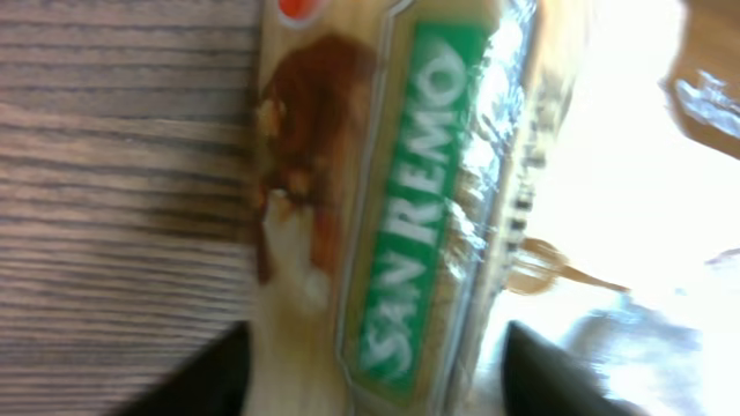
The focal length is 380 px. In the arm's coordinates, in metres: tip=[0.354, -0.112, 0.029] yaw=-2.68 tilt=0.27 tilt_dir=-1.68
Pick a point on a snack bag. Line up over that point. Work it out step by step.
Snack bag: pixel (414, 87)
Going straight down, the gripper lands at: (367, 341)
Error right in the image ≈ 0.005 m
Error up in the image ≈ 0.060 m
Image right, in the arm's axes = (cos(yaw), sin(yaw)) = (cos(-2.68), sin(-2.68)) = (-0.895, -0.445)
Image up, in the arm's axes = (-sin(yaw), cos(yaw)) = (0.445, -0.895)
Move = error right * image right + error up * image up = 0.005 * (-0.895, -0.445) + 0.060 * (0.445, -0.895) = (0.022, -0.056) m
Goal = tip + move = (0.354, -0.112) + (0.022, -0.056) = (0.376, -0.168) m
Distance to move = sqrt(0.022^2 + (-0.056)^2) = 0.060 m
Already lined up (within 0.02 m)? 0.060 >= 0.02, so no
